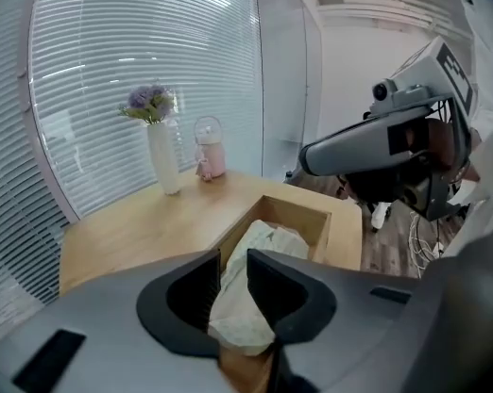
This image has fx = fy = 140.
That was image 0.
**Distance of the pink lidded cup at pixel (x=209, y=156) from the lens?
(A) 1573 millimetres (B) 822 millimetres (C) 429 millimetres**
C

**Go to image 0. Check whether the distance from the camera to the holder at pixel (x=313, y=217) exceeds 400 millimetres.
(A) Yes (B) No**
B

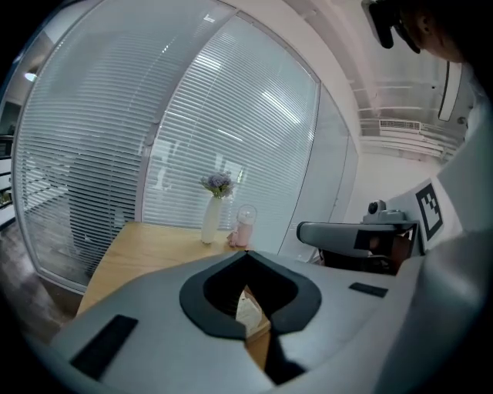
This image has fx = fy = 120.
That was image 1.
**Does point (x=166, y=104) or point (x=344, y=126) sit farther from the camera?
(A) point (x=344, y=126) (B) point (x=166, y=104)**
A

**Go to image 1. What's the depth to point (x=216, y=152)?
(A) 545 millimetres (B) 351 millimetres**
A

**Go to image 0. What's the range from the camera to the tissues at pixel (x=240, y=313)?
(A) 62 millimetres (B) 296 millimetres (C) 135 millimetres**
C

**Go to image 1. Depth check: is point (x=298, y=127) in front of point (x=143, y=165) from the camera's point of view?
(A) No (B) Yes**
A

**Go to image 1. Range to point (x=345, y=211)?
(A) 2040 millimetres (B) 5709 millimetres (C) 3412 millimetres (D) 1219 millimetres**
A

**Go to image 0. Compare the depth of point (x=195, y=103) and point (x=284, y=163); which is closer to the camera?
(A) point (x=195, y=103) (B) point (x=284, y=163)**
A

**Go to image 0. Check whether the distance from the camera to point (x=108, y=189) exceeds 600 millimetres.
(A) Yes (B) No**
B

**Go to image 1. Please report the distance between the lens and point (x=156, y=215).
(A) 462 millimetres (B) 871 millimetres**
A

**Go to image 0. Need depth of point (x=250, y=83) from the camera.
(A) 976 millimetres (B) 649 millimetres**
B

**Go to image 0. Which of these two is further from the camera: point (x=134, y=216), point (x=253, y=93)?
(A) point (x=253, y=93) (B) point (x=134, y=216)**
A

